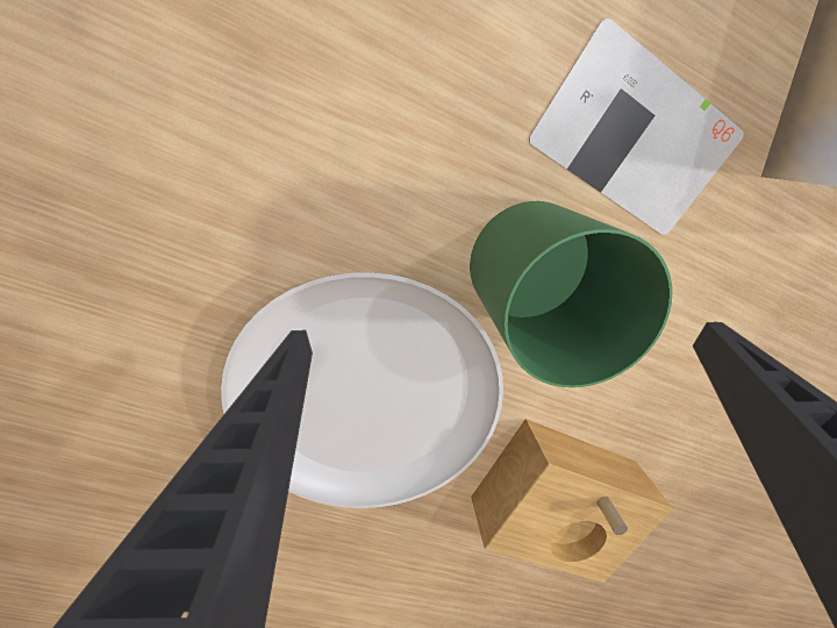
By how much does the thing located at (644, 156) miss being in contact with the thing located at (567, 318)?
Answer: 1.4 cm
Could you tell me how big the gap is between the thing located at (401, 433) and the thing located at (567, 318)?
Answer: 0.7 cm
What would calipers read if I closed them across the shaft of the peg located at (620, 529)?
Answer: 0.7 cm
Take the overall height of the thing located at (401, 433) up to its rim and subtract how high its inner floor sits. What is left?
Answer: 1.1 cm
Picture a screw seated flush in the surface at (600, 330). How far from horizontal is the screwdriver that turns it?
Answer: 1°
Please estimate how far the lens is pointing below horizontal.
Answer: 66°
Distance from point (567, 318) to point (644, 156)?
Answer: 8.0 cm
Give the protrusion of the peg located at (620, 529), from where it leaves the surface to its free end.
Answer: 1.8 cm
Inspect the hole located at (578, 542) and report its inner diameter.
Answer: 3.2 cm
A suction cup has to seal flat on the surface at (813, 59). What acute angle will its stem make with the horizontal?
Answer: 0°
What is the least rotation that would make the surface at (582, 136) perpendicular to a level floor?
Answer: 90°
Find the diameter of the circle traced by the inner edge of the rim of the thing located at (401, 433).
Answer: 13.6 cm
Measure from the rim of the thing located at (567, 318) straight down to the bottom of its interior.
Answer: 6.2 cm
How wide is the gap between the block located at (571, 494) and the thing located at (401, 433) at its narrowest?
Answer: 2.1 cm
